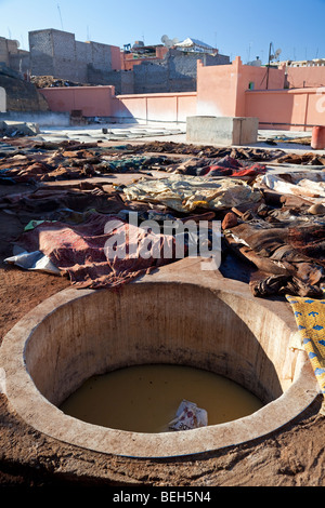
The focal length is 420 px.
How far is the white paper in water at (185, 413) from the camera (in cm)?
381.6
